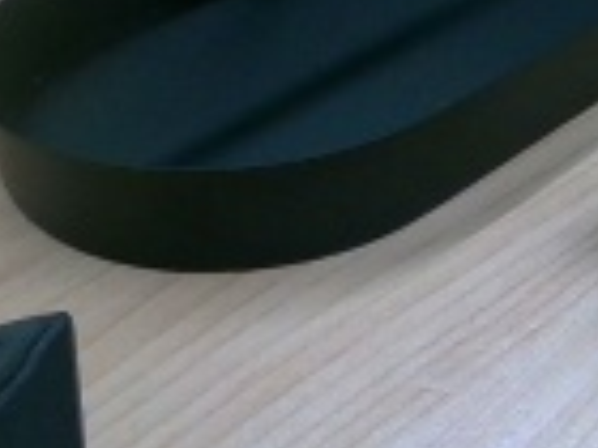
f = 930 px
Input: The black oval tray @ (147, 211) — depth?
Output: 22.6 cm.
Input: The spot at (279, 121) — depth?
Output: 28.2 cm.
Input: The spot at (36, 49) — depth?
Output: 30.4 cm.
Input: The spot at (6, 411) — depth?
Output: 8.3 cm.
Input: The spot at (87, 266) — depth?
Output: 24.0 cm.
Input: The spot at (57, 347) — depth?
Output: 9.6 cm.
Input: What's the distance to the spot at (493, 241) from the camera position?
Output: 23.3 cm.
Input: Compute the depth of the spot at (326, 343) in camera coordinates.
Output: 21.0 cm.
